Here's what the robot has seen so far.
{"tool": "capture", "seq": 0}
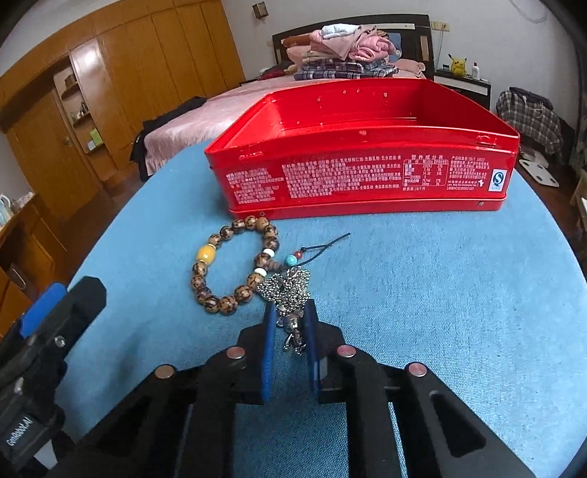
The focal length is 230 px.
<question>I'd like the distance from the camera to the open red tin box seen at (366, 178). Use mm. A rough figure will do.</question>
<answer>150mm</answer>
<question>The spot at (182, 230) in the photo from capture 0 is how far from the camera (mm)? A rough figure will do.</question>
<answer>214mm</answer>
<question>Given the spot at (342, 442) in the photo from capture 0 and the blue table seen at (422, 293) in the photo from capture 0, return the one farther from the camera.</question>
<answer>the blue table seen at (422, 293) in the photo from capture 0</answer>
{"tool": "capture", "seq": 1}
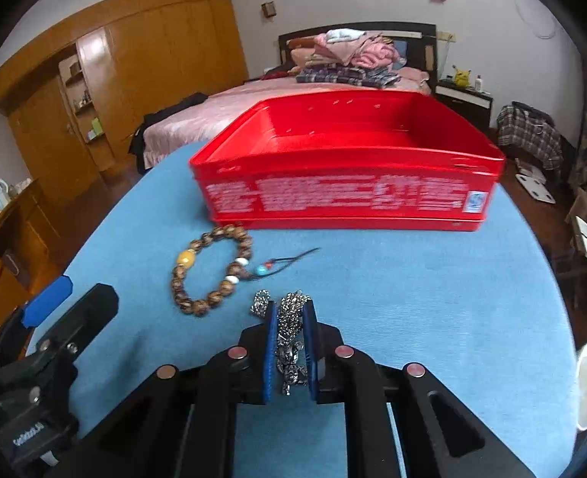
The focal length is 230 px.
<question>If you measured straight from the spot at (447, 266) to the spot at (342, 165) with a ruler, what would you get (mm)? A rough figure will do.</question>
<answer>102mm</answer>
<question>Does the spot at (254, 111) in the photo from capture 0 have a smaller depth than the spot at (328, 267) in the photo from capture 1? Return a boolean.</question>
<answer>false</answer>
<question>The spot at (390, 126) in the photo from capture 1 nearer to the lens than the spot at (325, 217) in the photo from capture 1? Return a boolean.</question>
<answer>false</answer>
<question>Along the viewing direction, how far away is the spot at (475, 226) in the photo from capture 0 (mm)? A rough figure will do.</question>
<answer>137mm</answer>
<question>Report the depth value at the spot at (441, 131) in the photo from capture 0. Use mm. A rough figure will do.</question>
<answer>113mm</answer>
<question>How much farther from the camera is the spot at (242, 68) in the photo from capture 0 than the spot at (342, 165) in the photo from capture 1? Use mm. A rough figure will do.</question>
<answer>2803mm</answer>
